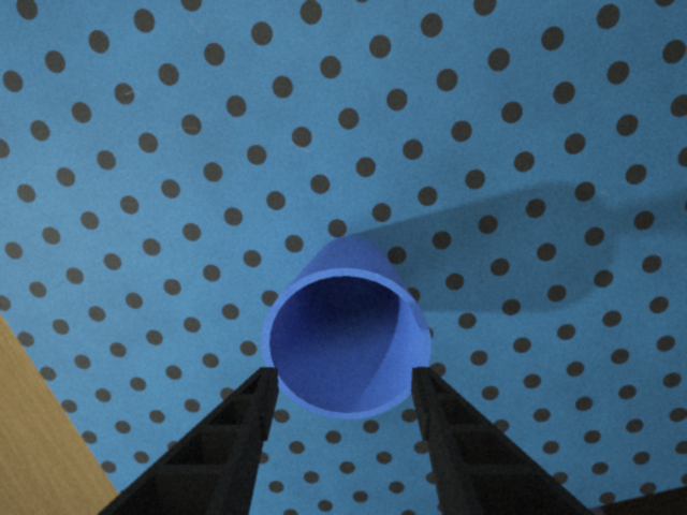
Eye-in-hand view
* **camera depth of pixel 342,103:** 22 cm
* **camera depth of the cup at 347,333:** 22 cm
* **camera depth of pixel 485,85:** 21 cm
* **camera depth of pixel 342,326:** 23 cm
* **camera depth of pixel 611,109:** 21 cm
